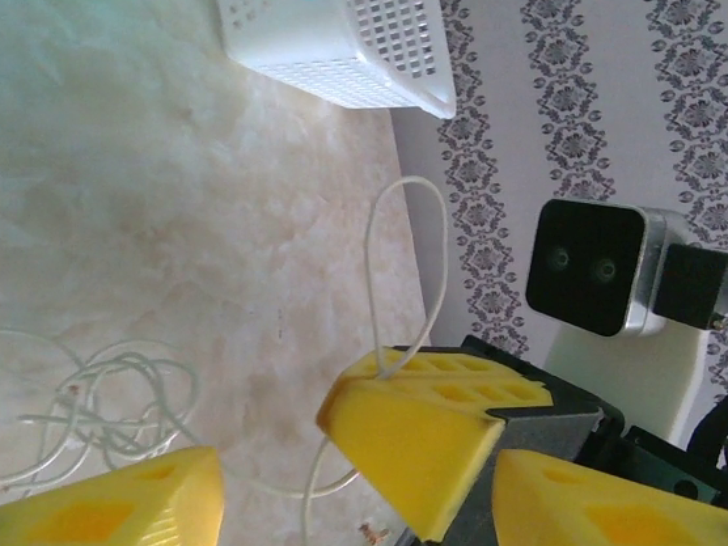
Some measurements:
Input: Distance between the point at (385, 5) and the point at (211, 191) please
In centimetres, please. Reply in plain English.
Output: Straight-line distance, the point at (385, 5) to the point at (211, 191): 30.8 centimeters.
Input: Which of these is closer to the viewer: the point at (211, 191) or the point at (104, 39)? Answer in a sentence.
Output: In the comparison between the point at (211, 191) and the point at (104, 39), the closer to the camera is the point at (104, 39).
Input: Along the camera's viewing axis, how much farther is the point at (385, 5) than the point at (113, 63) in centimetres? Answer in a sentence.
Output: Along the viewing axis, the point at (385, 5) lies beyond the point at (113, 63) by 24.6 centimeters.
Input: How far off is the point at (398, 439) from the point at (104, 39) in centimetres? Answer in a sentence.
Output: Taking depth into account, the point at (104, 39) and the point at (398, 439) are 25.3 centimeters apart.
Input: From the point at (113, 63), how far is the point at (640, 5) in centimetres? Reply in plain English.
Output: Straight-line distance, the point at (113, 63) to the point at (640, 5): 60.7 centimeters.
